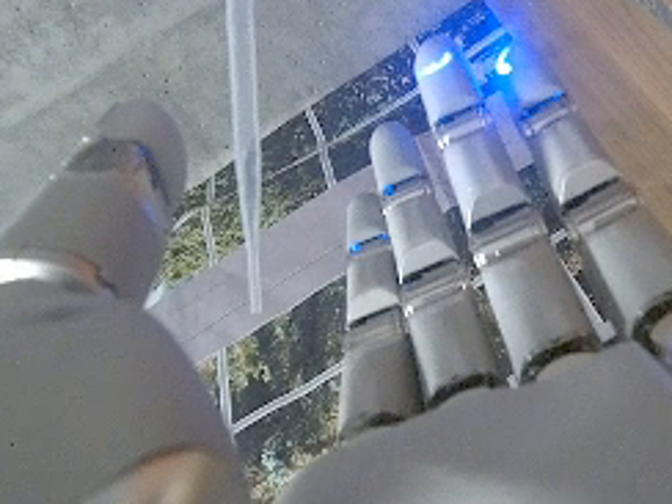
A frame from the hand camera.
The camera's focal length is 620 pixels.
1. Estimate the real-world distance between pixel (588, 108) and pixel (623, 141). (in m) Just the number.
0.089
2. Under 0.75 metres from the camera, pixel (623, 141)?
Yes.
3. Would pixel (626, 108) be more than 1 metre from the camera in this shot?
No.
